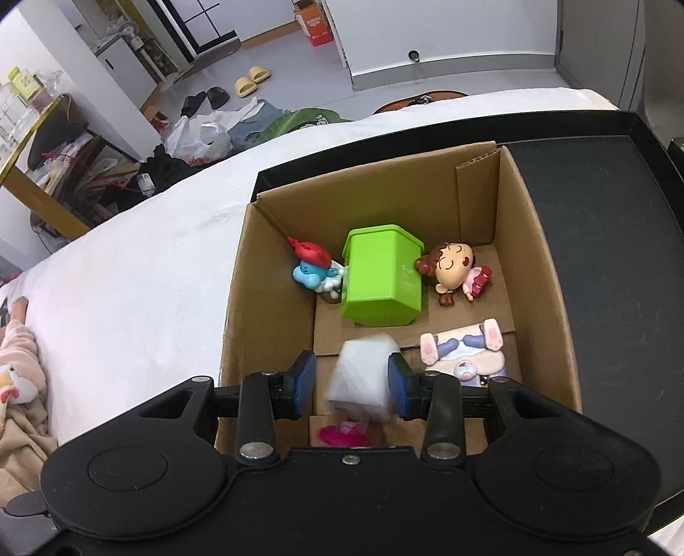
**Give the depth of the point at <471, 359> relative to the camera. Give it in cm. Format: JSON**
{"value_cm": 16.1}

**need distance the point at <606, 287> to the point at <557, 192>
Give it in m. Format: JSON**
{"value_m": 0.094}

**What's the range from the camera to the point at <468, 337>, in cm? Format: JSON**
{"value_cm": 16.5}

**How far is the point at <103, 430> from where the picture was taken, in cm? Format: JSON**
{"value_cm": 5.0}

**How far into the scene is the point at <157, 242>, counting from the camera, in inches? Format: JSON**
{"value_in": 14.5}

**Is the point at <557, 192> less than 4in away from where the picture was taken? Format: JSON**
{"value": false}

